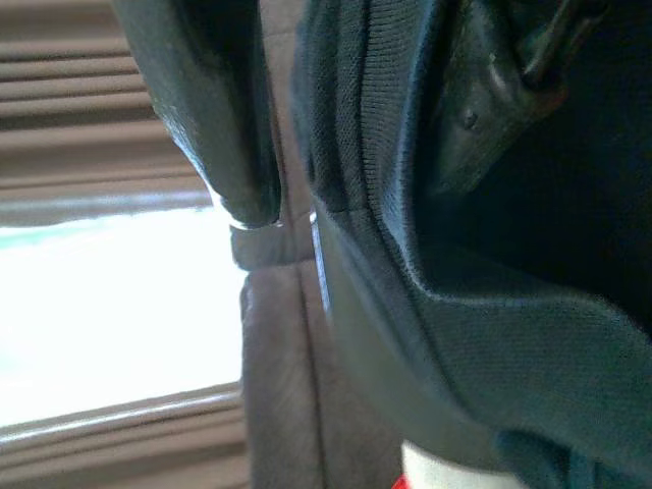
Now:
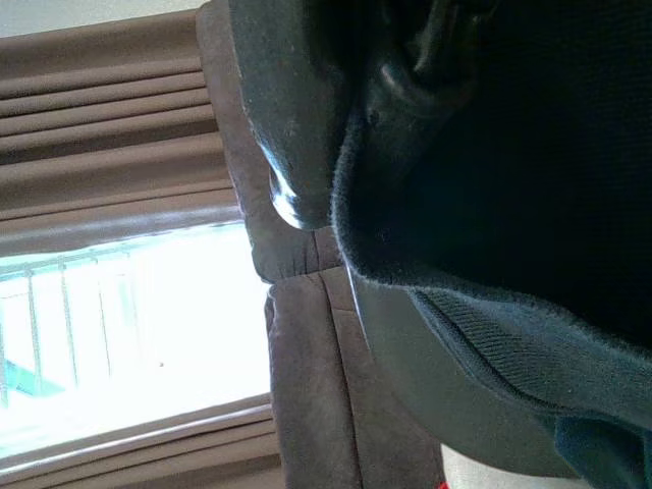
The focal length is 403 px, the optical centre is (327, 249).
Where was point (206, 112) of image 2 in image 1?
hidden
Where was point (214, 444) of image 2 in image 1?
[181, 429]
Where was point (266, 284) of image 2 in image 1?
[243, 271]
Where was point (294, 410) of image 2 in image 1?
[263, 398]
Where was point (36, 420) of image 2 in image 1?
out of view
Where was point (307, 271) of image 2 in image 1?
[284, 262]
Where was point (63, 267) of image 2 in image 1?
[31, 243]
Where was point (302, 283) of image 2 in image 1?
[278, 274]
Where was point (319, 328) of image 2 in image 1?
[292, 319]
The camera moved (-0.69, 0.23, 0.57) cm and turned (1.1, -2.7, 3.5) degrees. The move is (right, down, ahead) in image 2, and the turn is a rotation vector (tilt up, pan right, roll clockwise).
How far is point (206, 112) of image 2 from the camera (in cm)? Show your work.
Same point in image 1: hidden, so can't triangulate
Estimated depth ≈ 112.7 cm
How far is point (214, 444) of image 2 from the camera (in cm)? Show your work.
Same point in image 1: (181, 429)
Lens distortion: small
Corrected for the turn = (181, 429) rotated by (-1.1, 2.7, -3.5) degrees = (212, 444)
Parallax in x = 212 - 214 = -2 px, too small to triangulate
Estimated depth ≈ 110.9 cm
